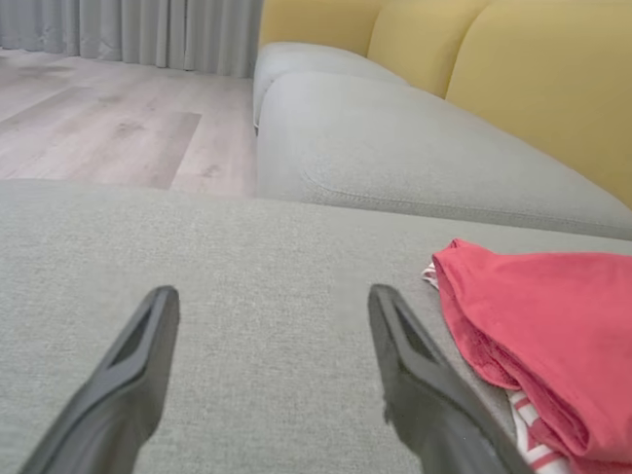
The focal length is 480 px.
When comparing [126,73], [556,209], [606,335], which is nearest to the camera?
[606,335]

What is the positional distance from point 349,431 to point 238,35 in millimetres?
3642

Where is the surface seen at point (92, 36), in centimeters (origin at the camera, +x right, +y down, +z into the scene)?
(-159.1, -143.7, 331.5)

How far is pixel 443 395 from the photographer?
7.6 centimetres

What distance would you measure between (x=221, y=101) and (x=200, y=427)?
266.0cm

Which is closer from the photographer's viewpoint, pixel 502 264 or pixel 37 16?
pixel 502 264

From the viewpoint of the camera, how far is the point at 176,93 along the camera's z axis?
2.68 metres

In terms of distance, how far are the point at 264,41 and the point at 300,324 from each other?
2.78 m

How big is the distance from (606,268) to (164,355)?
31.4 centimetres

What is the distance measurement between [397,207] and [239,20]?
322.0 cm

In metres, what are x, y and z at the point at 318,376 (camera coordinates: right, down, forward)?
(0.001, 0.070, 0.238)

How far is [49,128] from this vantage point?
1747 millimetres

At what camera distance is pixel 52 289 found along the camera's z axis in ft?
0.88

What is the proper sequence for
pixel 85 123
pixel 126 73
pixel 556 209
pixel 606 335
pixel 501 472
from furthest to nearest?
pixel 126 73, pixel 85 123, pixel 556 209, pixel 606 335, pixel 501 472

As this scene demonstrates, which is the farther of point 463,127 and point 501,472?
point 463,127

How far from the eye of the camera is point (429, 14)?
1873 mm

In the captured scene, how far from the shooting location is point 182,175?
152.7cm

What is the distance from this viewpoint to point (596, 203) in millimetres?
747

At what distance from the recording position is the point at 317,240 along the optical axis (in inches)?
14.96

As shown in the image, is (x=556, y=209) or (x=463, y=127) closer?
(x=556, y=209)

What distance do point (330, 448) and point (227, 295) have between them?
11.9 cm

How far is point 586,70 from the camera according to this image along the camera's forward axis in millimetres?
1007

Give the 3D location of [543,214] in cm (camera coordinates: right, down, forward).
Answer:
(31.4, -3.0, 68.9)
